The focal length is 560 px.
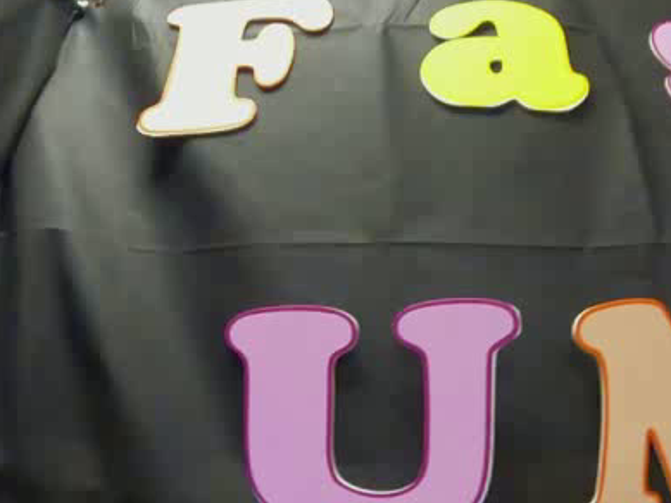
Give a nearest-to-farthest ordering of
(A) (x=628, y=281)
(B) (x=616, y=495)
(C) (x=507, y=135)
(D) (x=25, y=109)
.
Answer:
(B) (x=616, y=495) < (A) (x=628, y=281) < (C) (x=507, y=135) < (D) (x=25, y=109)

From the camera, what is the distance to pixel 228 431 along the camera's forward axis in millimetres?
563

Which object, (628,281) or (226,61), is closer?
(628,281)

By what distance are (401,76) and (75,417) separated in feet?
2.249

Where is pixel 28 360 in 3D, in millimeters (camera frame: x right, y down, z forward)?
(-376, 150, 592)

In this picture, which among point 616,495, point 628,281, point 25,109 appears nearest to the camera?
point 616,495

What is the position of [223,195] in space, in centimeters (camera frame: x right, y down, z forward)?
(-14.3, -8.3, 69.8)

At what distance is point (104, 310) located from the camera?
24.41 inches

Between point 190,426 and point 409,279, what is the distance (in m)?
0.306

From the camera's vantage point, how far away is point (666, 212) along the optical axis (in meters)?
0.627

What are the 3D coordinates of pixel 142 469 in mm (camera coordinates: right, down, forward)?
(-215, 279, 551)

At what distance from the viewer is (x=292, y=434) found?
549 millimetres

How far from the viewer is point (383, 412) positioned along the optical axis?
54.9 cm

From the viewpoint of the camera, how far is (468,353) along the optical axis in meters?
0.545

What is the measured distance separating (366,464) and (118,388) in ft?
0.970

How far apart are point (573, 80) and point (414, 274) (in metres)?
0.448

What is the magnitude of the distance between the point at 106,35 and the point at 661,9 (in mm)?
1091

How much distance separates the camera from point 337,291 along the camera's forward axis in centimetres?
61.3

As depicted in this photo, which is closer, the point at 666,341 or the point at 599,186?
the point at 666,341

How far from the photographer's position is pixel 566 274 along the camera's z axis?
0.600 meters

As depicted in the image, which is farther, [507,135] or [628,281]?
[507,135]

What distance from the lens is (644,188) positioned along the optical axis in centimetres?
64.5

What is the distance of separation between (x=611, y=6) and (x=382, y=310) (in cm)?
80.3
